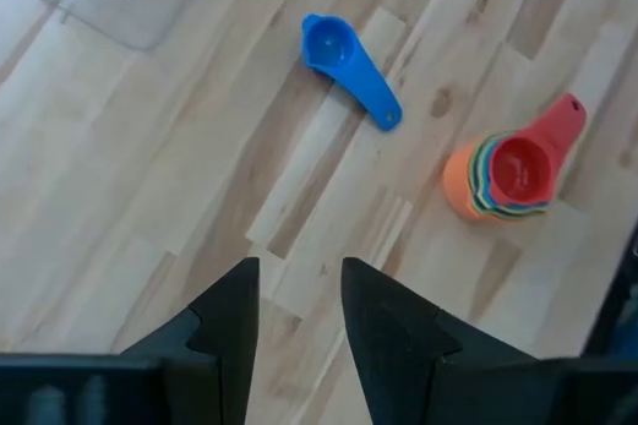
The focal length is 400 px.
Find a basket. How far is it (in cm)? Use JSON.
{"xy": [114, 9], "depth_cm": 38.5}
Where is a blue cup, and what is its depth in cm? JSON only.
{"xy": [348, 67], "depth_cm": 38.2}
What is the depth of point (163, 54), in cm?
38.6
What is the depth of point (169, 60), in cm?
38.6
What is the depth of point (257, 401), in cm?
36.8
